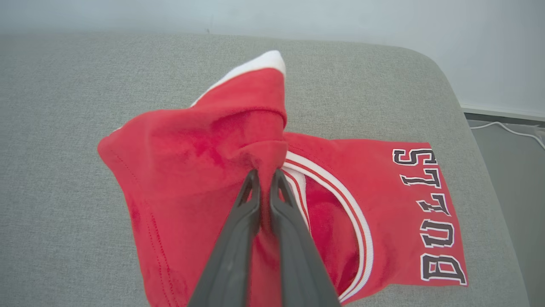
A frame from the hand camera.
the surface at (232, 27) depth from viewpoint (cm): 45.3
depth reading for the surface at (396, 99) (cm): 29.8
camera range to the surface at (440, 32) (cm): 43.1
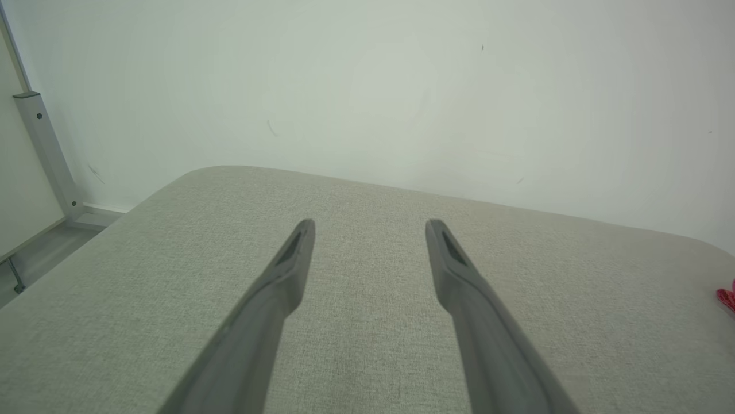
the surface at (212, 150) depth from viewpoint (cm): 61.9
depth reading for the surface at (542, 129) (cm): 56.9
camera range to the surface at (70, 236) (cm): 59.3
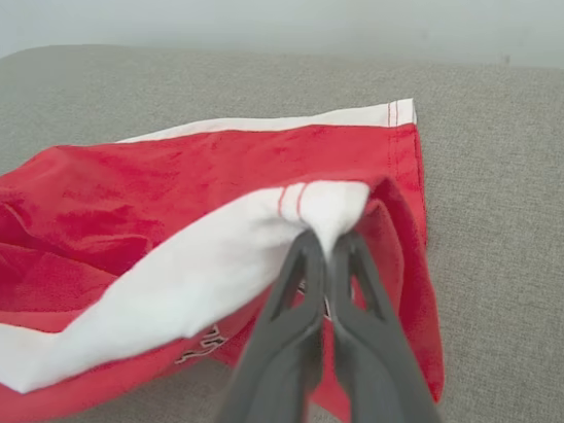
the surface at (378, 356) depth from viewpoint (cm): 6.9
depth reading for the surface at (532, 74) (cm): 35.1
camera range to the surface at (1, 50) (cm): 95.0
